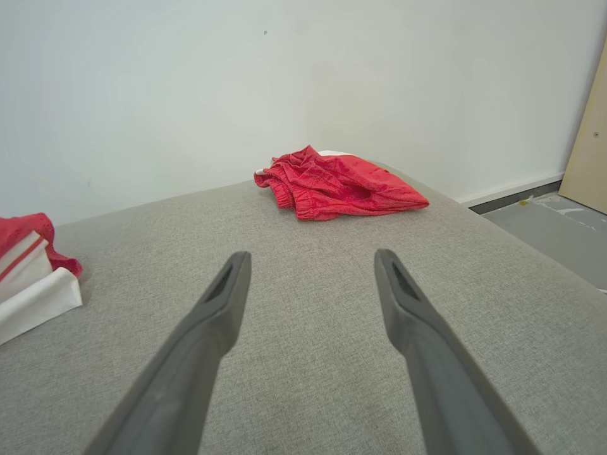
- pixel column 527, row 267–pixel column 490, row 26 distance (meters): 0.673
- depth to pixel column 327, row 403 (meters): 0.182
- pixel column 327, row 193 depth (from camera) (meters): 0.338
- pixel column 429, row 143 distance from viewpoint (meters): 0.753
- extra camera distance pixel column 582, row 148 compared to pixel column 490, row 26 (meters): 0.221
